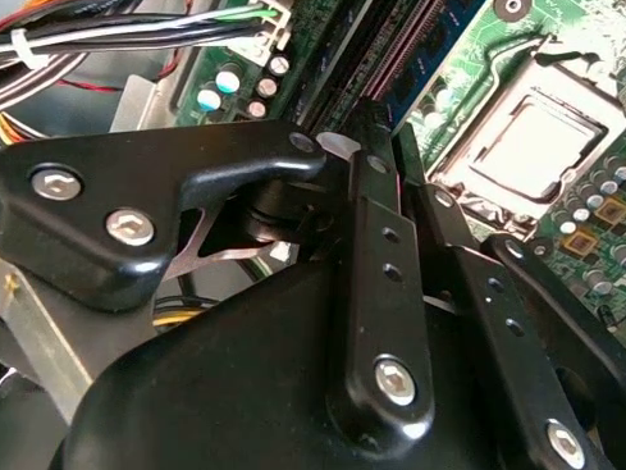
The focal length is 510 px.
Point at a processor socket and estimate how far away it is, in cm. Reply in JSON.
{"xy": [551, 124], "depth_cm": 17.7}
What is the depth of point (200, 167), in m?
0.09
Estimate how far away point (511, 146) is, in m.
0.18
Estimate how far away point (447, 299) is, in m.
0.10
